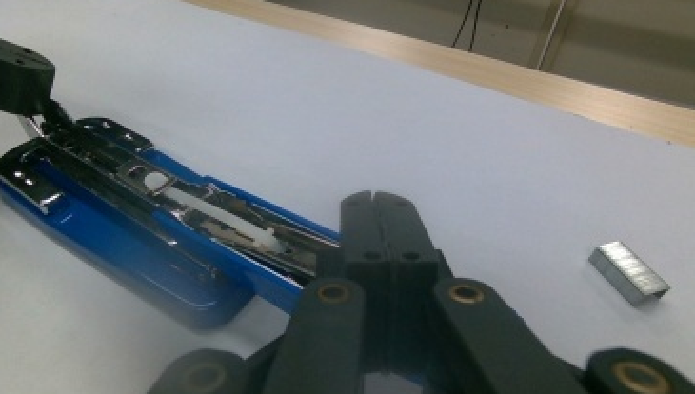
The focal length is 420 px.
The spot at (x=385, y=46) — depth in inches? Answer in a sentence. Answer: I'd say 14.6 in.
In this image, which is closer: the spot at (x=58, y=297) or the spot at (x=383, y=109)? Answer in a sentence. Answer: The spot at (x=58, y=297) is closer.
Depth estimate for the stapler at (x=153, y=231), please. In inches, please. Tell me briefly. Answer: 5.6 in or so.
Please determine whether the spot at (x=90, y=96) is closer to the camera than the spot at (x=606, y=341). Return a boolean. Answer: False
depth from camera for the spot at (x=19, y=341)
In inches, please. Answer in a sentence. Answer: The spot at (x=19, y=341) sits about 5.2 in away.
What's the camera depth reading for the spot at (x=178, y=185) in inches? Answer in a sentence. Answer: I'd estimate 5.7 in.
